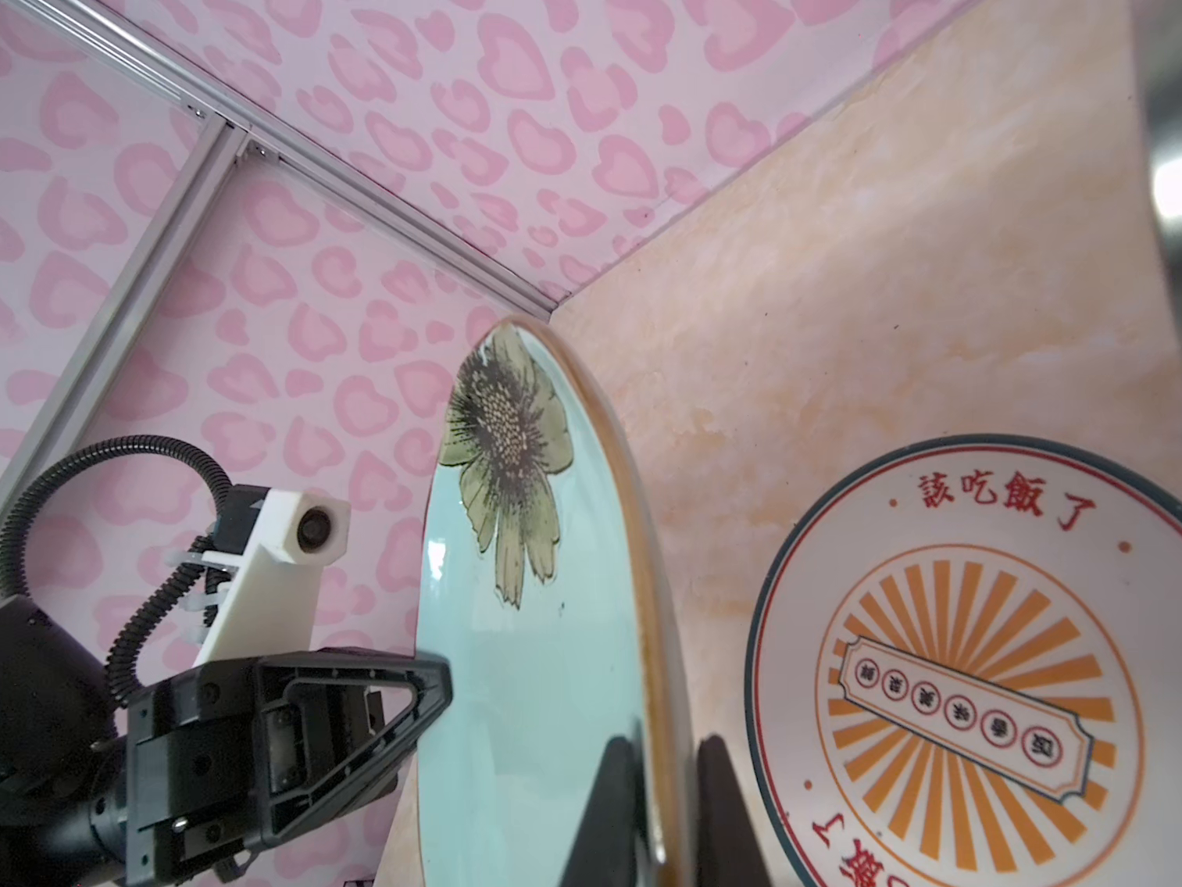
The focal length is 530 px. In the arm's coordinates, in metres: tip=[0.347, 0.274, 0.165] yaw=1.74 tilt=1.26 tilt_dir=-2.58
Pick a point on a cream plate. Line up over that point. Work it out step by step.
Cream plate: at (1036, 727)
Where the gripper would land: (1001, 810)
Offset right in the picture: about 0.019 m
Offset up in the picture: about 0.021 m
Picture right, in the arm's axes = (cos(yaw), sin(yaw)) = (cos(1.74), sin(1.74)) = (-0.168, 0.986)
Picture up, in the arm's axes = (-sin(yaw), cos(yaw)) = (-0.986, -0.168)
Move = offset right * picture right + offset up * picture up = 0.019 * (-0.168, 0.986) + 0.021 * (-0.986, -0.168) = (-0.024, 0.015) m
Target = tip + move = (0.347, 0.274) + (-0.024, 0.015) = (0.323, 0.289) m
Distance to move = sqrt((-0.024)^2 + 0.015^2) = 0.028 m
Lined up to begin with (within 0.02 m)? 0.028 >= 0.02, so no
